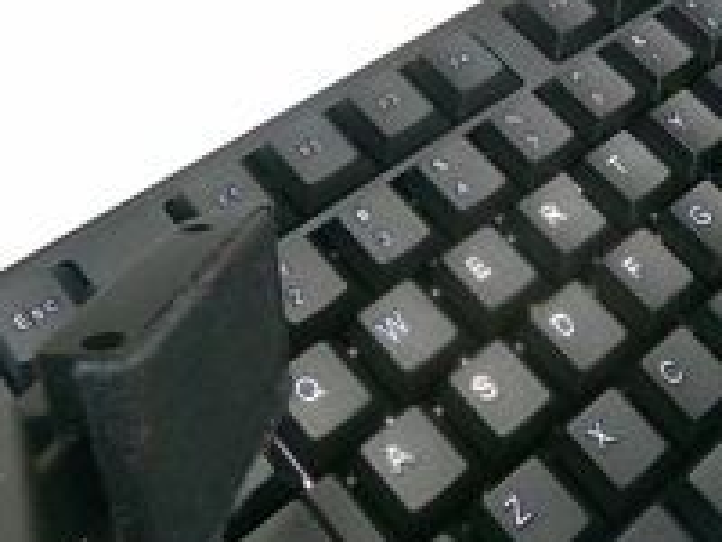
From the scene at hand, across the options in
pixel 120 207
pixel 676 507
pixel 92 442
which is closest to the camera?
pixel 92 442

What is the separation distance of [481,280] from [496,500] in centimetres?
4.0

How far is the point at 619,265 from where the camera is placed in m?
0.141

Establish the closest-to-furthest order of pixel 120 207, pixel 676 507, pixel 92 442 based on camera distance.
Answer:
pixel 92 442 → pixel 676 507 → pixel 120 207

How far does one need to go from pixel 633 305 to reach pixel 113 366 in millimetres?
96

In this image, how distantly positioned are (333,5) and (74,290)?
10.2cm

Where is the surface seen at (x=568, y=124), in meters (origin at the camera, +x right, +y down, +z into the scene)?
(0.044, -0.031, 0.163)

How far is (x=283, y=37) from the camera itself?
0.659ft

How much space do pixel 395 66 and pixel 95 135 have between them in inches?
2.66

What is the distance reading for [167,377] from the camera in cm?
8.1

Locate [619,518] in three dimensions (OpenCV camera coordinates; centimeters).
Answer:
(4.2, 4.1, 12.2)

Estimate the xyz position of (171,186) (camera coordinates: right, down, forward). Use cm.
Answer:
(-3.4, -1.5, 15.7)

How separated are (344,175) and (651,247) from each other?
0.060 meters

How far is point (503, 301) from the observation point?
0.138 m

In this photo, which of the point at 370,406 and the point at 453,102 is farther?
the point at 453,102

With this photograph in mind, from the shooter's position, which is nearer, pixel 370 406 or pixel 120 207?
pixel 370 406

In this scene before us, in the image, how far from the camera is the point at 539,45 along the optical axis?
0.571 feet

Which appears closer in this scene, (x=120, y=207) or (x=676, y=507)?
(x=676, y=507)

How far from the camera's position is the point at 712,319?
5.35 inches

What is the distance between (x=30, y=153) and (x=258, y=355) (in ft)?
0.347

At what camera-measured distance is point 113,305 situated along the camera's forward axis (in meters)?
0.084

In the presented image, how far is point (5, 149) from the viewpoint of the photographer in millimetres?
185

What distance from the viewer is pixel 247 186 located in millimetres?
153
